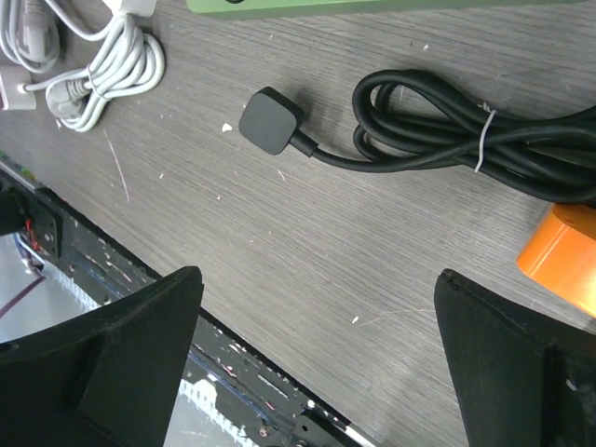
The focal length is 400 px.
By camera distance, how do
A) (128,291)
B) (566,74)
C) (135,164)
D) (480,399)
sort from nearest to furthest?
1. (480,399)
2. (566,74)
3. (135,164)
4. (128,291)

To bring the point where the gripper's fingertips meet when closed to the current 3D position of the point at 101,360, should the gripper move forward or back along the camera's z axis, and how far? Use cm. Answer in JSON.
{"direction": "back", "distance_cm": 6.3}

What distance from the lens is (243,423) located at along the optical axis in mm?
426

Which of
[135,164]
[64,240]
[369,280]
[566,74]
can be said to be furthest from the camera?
[64,240]

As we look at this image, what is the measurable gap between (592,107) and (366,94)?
0.113 m

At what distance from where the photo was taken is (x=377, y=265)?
0.282m

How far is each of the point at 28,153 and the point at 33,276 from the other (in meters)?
0.212

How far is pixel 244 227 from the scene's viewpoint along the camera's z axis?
35.1 centimetres

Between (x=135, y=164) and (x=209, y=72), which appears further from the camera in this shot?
(x=135, y=164)

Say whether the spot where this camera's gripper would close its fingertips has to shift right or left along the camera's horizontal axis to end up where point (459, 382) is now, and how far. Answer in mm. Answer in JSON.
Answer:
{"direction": "right", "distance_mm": 42}

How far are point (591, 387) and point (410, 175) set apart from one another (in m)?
0.201

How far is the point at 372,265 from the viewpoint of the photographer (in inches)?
11.18

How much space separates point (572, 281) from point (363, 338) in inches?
6.58

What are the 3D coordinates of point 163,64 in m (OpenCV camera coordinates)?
(-0.115, -0.137, 0.355)

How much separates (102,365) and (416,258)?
21.2 cm

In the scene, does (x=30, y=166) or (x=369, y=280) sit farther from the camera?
(x=30, y=166)

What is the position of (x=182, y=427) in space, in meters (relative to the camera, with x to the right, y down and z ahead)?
(-0.145, 0.257, 0.510)

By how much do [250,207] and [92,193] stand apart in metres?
0.251

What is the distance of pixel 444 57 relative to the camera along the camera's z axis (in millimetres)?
220

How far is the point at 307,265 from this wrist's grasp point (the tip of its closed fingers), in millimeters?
172

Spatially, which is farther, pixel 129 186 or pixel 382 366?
pixel 129 186

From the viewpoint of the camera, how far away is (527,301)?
8.94 inches

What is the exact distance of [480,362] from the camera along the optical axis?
10.1cm

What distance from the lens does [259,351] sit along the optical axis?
39.1 centimetres

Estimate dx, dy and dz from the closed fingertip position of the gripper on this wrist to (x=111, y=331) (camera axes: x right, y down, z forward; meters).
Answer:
(-0.047, 0.004, -0.058)

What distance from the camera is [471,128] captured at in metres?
0.200

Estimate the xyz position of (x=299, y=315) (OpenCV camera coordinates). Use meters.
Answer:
(0.002, 0.078, 0.341)
